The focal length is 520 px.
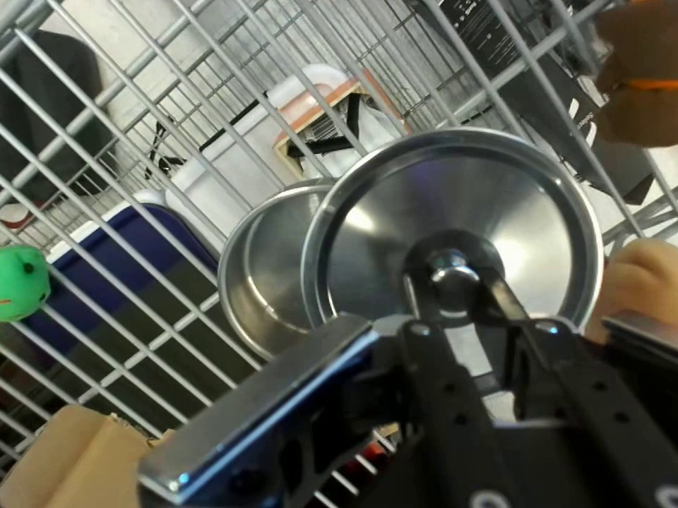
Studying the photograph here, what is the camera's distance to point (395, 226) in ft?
0.606

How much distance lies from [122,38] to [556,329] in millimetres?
947

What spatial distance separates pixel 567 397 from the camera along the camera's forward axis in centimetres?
9.3

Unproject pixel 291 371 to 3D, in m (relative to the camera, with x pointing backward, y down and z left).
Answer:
(-0.105, 0.024, 0.010)

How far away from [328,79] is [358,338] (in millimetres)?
539

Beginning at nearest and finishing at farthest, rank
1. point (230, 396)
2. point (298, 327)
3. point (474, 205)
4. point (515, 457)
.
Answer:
point (515, 457) < point (230, 396) < point (474, 205) < point (298, 327)

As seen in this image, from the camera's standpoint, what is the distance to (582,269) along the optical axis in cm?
18.5

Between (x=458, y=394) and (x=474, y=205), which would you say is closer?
(x=458, y=394)

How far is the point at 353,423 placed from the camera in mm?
121

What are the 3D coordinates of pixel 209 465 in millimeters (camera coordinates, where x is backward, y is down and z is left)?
(-81, 33, 20)

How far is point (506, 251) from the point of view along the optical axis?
0.602 ft

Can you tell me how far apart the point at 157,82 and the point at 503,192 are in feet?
2.841

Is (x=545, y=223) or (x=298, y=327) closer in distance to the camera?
(x=545, y=223)

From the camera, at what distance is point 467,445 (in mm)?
77

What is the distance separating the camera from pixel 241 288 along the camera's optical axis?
0.263 metres

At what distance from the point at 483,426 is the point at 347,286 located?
0.114m

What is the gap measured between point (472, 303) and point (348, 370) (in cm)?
6.6

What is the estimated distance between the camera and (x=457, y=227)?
18.2cm

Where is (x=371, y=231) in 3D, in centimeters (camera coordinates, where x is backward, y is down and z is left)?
(-18.6, -0.8, -1.2)

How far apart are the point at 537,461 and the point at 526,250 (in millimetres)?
111

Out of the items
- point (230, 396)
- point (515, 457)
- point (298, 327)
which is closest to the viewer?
point (515, 457)

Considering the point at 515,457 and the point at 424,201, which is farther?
the point at 424,201

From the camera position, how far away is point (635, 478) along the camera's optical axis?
0.070 meters
